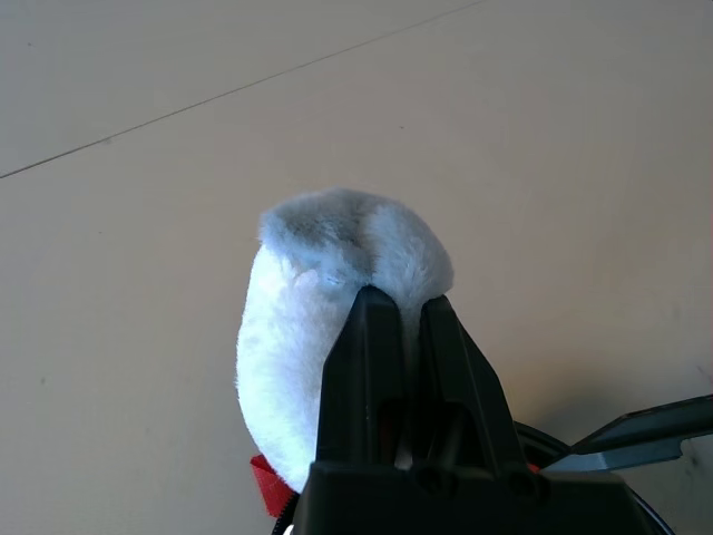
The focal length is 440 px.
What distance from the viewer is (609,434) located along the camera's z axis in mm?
183

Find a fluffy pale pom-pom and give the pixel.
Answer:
(318, 262)

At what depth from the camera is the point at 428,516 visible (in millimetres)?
56

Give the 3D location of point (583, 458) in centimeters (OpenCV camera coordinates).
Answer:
(9.9, 8.2, 19.0)

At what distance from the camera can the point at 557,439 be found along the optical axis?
0.22 meters

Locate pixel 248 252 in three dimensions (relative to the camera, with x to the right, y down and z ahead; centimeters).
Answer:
(-6.4, -1.0, 26.4)

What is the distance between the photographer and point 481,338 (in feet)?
0.82

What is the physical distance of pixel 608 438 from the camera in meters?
0.18

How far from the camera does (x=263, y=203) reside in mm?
281

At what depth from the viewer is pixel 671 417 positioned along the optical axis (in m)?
0.17

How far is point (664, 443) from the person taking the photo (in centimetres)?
17.6
